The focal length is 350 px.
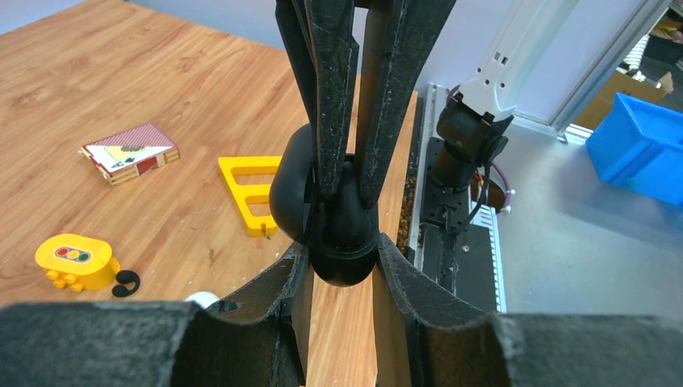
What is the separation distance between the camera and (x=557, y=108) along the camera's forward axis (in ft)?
2.417

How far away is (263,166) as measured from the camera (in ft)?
1.572

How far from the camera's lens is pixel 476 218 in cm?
51.8

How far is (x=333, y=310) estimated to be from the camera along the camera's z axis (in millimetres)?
376

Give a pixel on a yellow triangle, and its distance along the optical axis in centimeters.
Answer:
(250, 194), 43.9 centimeters

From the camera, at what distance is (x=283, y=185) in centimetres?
11.1

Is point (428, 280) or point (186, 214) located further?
point (186, 214)

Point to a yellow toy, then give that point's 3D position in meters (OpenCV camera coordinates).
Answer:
(75,260), at (-0.254, 0.059, 0.321)

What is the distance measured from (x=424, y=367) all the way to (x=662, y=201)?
839 millimetres

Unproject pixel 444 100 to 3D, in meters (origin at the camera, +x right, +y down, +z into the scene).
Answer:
(0.205, -0.205, 0.739)

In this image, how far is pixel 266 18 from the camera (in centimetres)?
73.7

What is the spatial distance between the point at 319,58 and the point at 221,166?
40.6cm

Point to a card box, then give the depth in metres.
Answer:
(130, 152), 0.434 metres

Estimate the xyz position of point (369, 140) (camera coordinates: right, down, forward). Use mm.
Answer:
(6, -16, 97)

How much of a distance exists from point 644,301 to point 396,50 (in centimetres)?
58.9

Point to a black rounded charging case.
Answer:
(345,243)

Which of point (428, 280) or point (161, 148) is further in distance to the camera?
point (161, 148)

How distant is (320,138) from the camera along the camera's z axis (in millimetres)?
97

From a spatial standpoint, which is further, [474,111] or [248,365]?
[474,111]

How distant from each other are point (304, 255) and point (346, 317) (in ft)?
0.934

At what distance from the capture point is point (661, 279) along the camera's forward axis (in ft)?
1.687
